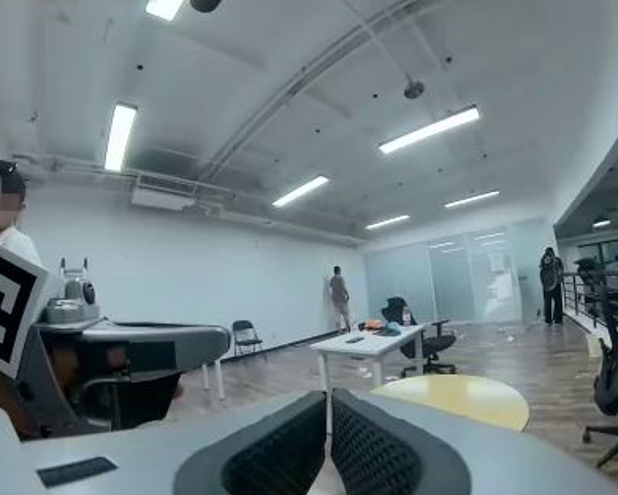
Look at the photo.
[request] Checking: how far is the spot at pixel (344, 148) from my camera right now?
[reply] 4.17 m
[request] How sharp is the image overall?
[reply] Slightly soft and grainy.
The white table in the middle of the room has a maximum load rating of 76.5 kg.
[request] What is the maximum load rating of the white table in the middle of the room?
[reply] The white table's maximum load rating is 76.5 kg.
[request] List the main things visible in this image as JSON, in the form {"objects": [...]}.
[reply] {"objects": ["people", "white table", "yellow round surface", "office chairs", "folding chair", "ceiling lights", "glass wall", "railing", "grey and black machine", "black gripper jaws"]}
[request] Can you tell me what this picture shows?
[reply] A wide-angle view from a robot shows a large white room with a wood-look floor, a few people, some tables and chairs, and robotic equipment in the foreground.
